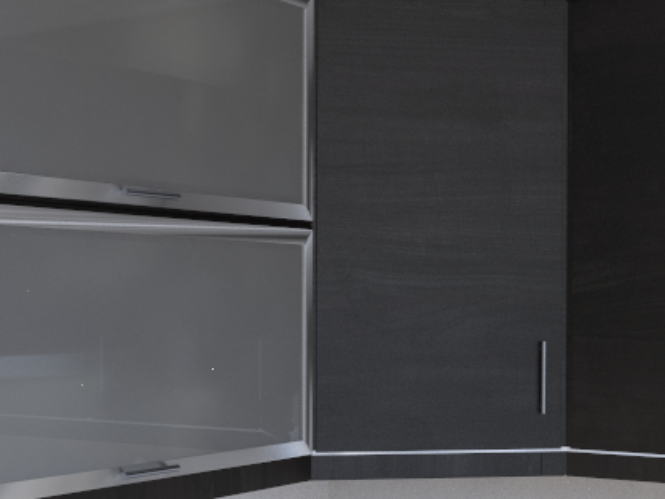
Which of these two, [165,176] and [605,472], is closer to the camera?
[165,176]

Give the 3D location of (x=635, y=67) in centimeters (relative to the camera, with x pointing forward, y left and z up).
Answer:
(245, -50, 30)

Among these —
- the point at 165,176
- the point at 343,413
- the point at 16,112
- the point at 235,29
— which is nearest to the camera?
the point at 16,112

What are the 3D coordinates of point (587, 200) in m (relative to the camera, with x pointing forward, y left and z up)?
(2.48, -0.43, 0.08)

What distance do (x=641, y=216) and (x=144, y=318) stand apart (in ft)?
2.98

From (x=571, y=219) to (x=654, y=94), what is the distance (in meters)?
0.25

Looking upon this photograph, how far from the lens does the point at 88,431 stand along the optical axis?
73.9 inches

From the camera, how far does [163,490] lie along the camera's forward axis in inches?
79.7

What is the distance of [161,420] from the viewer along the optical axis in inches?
79.4

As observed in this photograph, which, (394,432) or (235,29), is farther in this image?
(394,432)

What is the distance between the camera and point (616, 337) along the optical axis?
245 cm

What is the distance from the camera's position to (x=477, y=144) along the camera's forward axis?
247 cm

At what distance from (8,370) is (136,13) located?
1.83 ft

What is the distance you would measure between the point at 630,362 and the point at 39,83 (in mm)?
1148

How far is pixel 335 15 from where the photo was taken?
7.91 ft

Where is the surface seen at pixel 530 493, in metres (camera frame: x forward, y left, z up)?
(2.87, -0.39, -0.49)

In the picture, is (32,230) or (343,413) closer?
(32,230)

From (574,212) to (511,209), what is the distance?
4.4 inches

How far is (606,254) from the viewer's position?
2461 millimetres

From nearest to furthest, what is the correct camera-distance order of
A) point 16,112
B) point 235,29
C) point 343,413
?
point 16,112
point 235,29
point 343,413

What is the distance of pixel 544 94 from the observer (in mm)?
2497

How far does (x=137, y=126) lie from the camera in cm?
199

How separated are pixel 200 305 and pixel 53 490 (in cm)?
41
